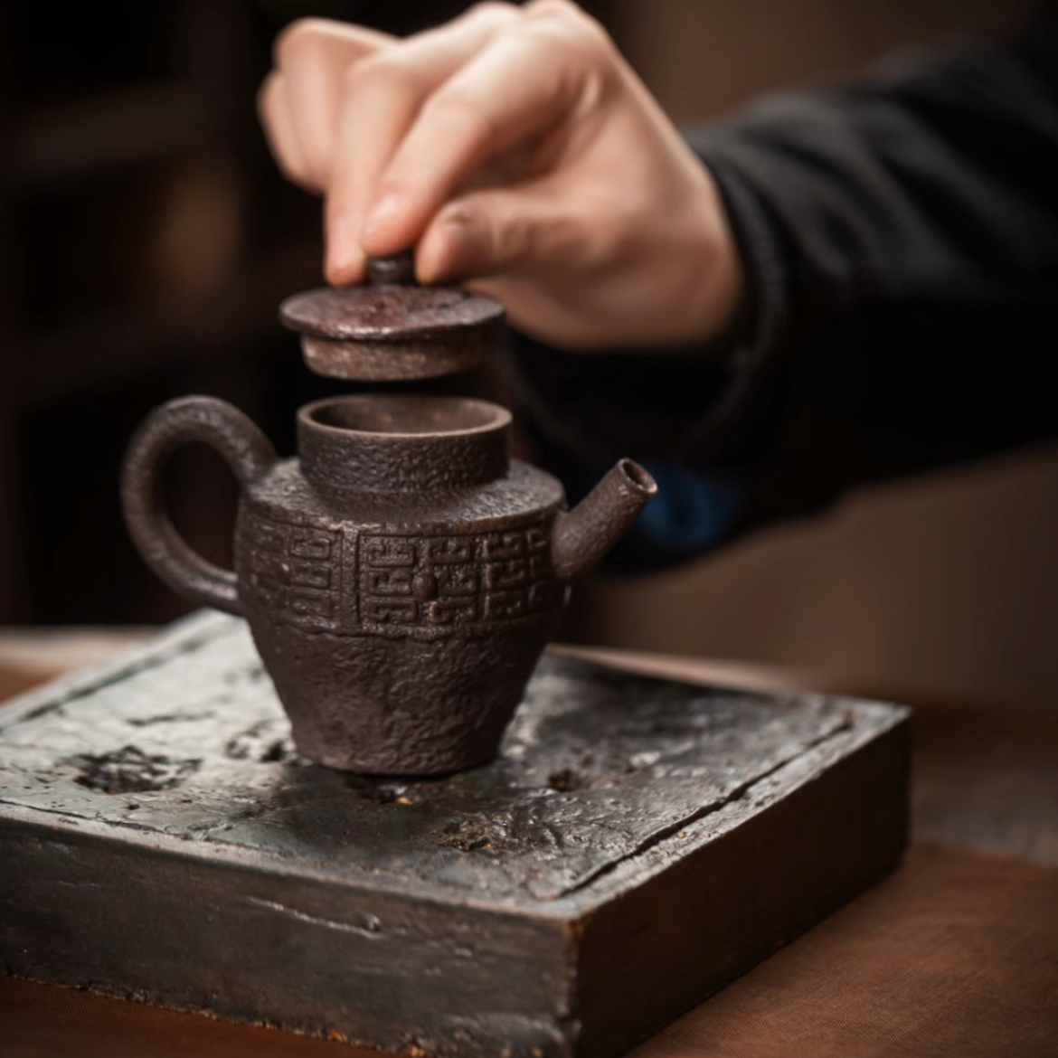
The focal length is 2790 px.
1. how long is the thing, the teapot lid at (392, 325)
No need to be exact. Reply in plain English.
The true length of the teapot lid at (392, 325), not its pixel size, is 0.05 metres.
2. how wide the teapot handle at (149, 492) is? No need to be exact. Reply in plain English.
The teapot handle at (149, 492) measures 0.03 metres across.
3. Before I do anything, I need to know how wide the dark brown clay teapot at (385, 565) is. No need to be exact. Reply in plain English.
The physical width of the dark brown clay teapot at (385, 565) comes out to 0.11 metres.
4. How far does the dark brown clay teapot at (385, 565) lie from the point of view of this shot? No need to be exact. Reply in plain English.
The camera's distance to the dark brown clay teapot at (385, 565) comes out to 0.66 metres.
